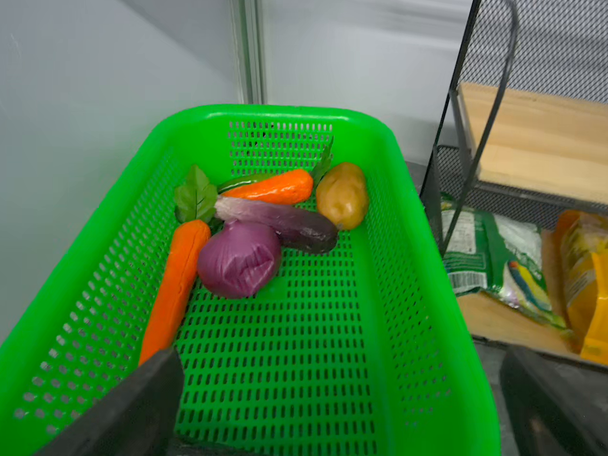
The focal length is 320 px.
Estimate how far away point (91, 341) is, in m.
0.219
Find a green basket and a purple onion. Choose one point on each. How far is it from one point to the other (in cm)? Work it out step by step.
Green basket: pixel (334, 369), depth ≈ 26.9 cm
Purple onion: pixel (241, 255), depth ≈ 27.8 cm
Offset in the image plane ≈ 11.8 cm
Depth offset = 27.8 - 26.9 = 0.9 cm
Distance = √(offset in the image plane² + depth offset²) = √(11.8² + 0.9²) = 11.8 cm
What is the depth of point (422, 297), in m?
0.233
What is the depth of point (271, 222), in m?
0.336
